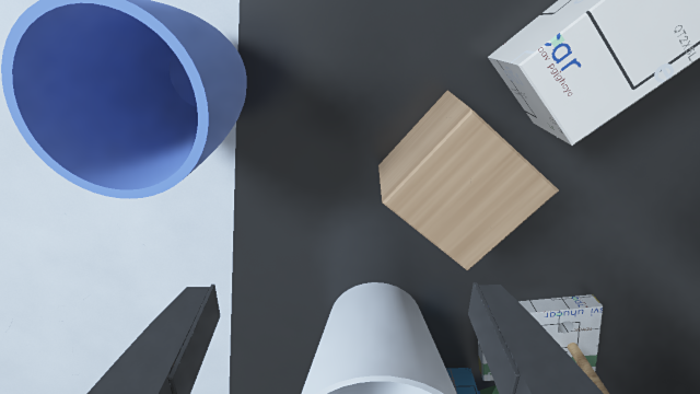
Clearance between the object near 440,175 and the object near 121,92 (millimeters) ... 69 mm
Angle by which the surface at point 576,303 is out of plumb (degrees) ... 2 deg
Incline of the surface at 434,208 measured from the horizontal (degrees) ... 0 deg
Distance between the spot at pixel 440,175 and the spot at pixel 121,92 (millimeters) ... 141 mm
